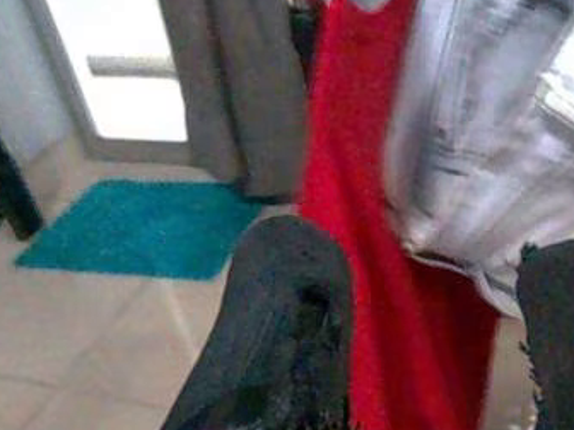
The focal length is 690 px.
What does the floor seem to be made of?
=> The floor seems to be made of light-coloured tiles.
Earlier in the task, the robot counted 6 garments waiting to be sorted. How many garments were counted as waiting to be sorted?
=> There were 6 garments waiting to be sorted.
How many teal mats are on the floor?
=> Just one
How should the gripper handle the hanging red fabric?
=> Pinch it gently, without tugging
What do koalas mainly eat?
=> Eucalyptus leaves
Which is nearest the camera out of the white garment at pixel 554,82 and the spot at 275,278?
=> The spot at 275,278.
